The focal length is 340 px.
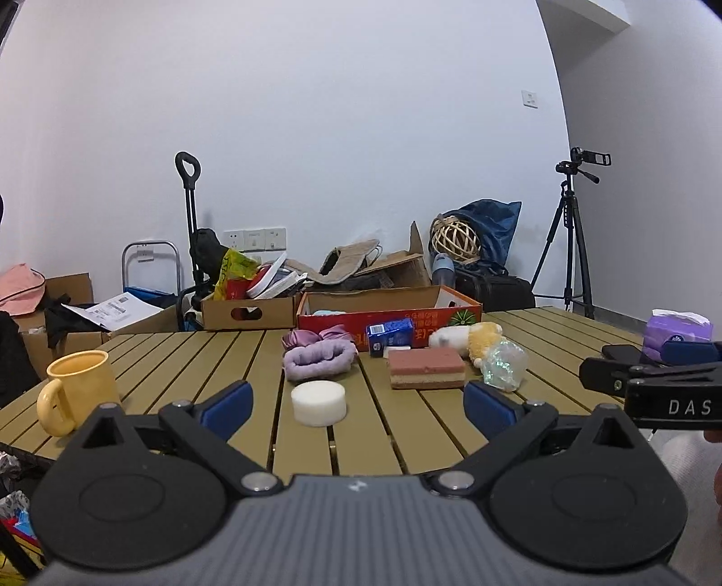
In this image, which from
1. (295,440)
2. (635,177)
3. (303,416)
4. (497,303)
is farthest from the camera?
(635,177)

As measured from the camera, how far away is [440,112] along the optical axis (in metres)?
1.27

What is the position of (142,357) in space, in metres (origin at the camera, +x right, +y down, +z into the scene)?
(-0.424, 0.109, 0.555)

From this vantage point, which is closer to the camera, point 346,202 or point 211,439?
point 211,439

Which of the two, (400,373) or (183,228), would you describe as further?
(183,228)

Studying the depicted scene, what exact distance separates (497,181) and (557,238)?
16.64 inches

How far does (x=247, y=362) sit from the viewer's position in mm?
542

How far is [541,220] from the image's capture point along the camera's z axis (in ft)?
4.60

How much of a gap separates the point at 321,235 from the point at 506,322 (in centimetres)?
83.1

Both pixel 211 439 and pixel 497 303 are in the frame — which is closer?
pixel 211 439

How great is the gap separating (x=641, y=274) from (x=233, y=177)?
8.599 feet

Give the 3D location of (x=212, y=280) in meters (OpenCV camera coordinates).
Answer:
(-0.499, -0.072, 1.069)

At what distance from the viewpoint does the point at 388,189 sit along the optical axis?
4.303 ft

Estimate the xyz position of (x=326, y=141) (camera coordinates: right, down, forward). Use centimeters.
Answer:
(-13.0, -64.5, 124.9)

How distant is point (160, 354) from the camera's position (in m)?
0.57

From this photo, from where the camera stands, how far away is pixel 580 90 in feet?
6.56

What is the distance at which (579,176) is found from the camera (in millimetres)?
2206

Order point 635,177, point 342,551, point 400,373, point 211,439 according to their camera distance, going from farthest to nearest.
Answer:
point 635,177 > point 400,373 > point 211,439 > point 342,551

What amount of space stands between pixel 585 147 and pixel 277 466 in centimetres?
304.0

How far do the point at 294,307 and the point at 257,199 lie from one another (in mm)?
717

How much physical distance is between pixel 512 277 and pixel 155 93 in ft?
5.54

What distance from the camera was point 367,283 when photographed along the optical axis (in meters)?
0.84

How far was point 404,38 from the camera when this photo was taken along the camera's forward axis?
46.73 inches
